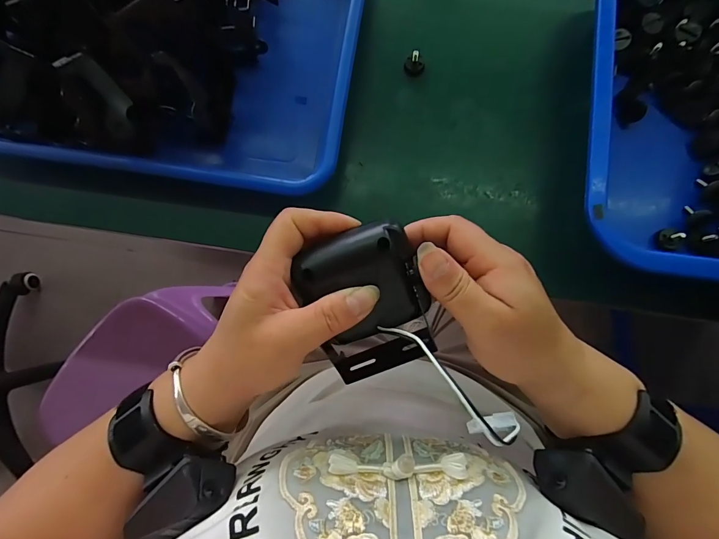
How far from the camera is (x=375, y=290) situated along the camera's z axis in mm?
206

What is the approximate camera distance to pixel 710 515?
217 mm

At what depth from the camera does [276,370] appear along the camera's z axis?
19.9 centimetres

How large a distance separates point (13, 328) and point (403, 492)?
4.213 ft

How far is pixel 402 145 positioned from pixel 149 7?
188 millimetres

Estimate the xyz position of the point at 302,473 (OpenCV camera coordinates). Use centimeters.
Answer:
(-3.2, 11.4, 20.7)

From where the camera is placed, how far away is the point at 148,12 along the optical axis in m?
0.23

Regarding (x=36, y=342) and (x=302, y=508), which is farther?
(x=36, y=342)

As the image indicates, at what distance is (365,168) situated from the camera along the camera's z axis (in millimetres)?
300

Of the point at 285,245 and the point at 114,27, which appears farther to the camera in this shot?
the point at 114,27

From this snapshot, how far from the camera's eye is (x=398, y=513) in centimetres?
19.1

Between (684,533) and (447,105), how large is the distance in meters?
0.33

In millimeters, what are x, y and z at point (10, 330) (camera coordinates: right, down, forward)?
(-959, 167, 1021)

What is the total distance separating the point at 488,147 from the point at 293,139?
157 millimetres

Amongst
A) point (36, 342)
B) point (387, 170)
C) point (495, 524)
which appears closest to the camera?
point (495, 524)

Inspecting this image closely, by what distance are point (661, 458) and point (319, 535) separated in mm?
192

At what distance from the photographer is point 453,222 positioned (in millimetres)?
213

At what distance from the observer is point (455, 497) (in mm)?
195

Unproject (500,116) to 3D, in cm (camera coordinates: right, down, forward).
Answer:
(11.3, -12.3, 29.9)

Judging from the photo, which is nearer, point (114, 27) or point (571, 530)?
point (571, 530)

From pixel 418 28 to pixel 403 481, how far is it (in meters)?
0.35

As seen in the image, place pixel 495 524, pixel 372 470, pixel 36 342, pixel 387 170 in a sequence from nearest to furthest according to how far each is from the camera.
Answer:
pixel 495 524
pixel 372 470
pixel 387 170
pixel 36 342

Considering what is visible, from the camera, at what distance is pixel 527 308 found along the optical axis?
18.7 cm
